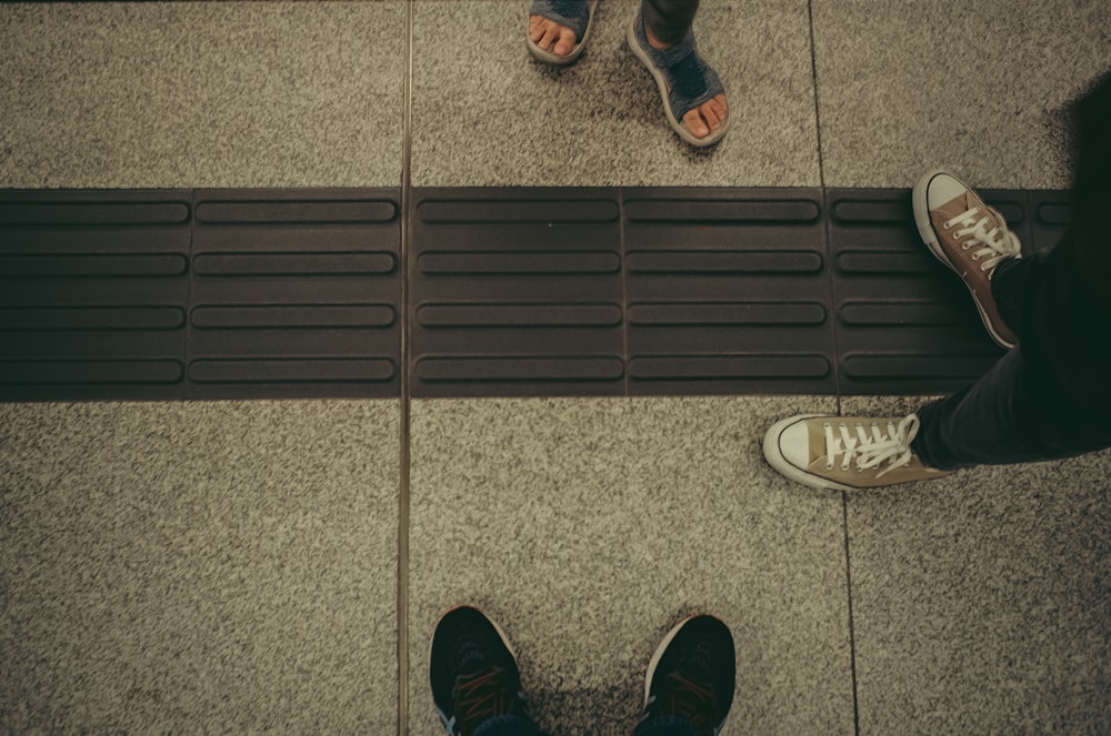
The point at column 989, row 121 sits 1.171 m from the camera.
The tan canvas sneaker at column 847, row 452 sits 1.065 m from the camera.
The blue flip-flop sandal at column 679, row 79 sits 1.129 m from the camera.
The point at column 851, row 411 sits 1.121 m from the camera.
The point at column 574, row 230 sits 1.136 m from the camera.
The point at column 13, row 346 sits 1.109 m from the camera.
